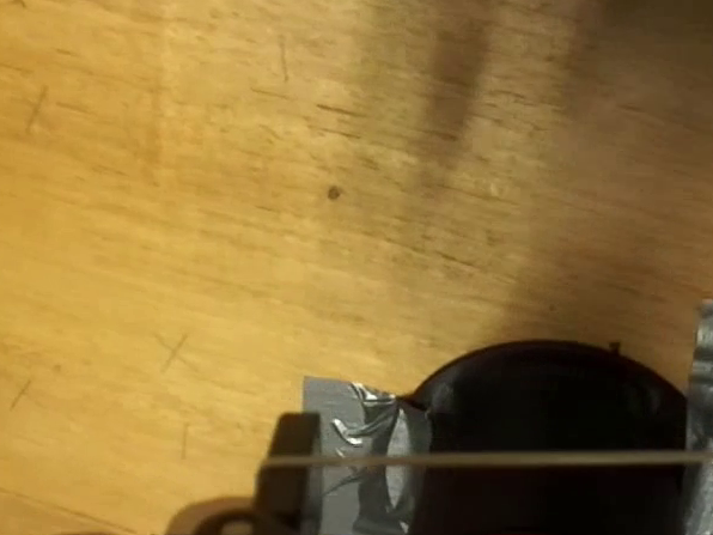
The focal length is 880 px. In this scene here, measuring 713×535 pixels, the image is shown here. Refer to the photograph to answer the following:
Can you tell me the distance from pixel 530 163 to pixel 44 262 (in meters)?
0.160

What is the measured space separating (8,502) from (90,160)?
0.537ft

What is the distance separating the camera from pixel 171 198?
0.875 feet

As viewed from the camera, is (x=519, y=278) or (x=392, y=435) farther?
(x=392, y=435)

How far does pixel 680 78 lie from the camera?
214mm

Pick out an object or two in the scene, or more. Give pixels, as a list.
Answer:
- rubber band [566, 460]

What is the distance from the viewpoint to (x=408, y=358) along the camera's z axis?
27.4 cm

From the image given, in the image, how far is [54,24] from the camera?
0.817 ft

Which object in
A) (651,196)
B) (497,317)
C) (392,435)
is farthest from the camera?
(392,435)

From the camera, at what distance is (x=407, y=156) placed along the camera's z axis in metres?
0.242

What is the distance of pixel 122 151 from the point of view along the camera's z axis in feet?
0.864

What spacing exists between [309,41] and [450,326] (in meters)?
0.092

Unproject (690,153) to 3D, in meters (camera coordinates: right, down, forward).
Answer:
(0.085, -0.029, 0.222)

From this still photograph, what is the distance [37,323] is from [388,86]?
0.152m

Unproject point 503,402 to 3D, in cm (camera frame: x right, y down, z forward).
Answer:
(4.2, 3.9, 25.0)

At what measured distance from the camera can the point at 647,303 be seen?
0.805 feet

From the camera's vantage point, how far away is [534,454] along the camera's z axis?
0.218 meters

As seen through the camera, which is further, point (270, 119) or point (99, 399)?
point (99, 399)
